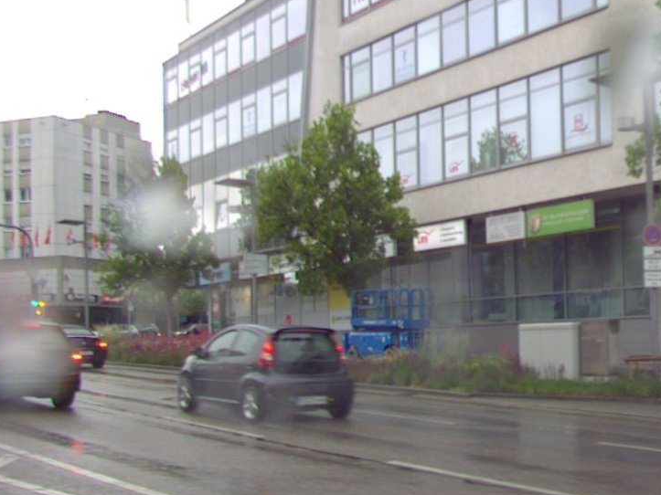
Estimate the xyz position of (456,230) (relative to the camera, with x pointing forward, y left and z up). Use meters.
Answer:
(33.93, -4.69, 0.62)

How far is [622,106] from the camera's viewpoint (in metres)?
26.9

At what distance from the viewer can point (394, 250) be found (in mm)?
37333

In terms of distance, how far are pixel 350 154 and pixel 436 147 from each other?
420cm

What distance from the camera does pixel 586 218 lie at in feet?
92.1

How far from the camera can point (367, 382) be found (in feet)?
42.5

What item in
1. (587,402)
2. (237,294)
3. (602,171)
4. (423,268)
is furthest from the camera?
(237,294)

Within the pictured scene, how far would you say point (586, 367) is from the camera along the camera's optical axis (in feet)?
58.9

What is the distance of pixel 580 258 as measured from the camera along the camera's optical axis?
100ft

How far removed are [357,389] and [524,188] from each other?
1914 centimetres

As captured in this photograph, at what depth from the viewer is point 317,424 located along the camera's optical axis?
12.7m

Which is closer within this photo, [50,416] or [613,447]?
[50,416]

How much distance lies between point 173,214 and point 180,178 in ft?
10.2

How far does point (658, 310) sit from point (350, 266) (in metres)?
11.1

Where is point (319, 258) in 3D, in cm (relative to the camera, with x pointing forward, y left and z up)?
(3551, 31, -42)

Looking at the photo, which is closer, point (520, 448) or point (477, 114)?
point (520, 448)

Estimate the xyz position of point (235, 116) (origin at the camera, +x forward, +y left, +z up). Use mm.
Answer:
(50132, 4696, 6602)

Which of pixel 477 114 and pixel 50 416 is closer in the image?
pixel 50 416

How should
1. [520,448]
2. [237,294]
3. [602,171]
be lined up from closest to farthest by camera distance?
[520,448], [602,171], [237,294]

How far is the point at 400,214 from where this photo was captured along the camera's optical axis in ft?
109

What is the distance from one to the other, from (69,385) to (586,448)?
945 cm

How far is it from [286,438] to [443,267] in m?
25.6

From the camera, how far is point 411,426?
42.5 feet
